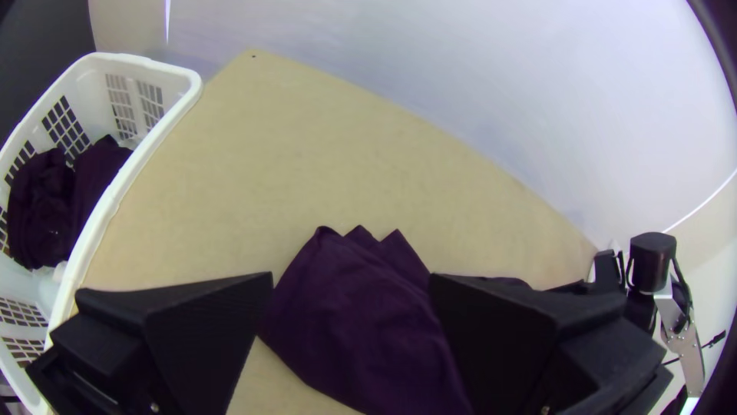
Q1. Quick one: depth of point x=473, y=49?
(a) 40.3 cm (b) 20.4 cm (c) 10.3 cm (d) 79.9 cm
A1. a

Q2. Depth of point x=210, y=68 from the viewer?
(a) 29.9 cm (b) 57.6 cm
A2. b

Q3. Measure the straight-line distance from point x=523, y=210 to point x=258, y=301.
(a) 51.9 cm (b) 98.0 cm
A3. a

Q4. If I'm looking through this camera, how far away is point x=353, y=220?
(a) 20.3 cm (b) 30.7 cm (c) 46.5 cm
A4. b

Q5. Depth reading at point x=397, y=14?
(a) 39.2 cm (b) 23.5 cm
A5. a

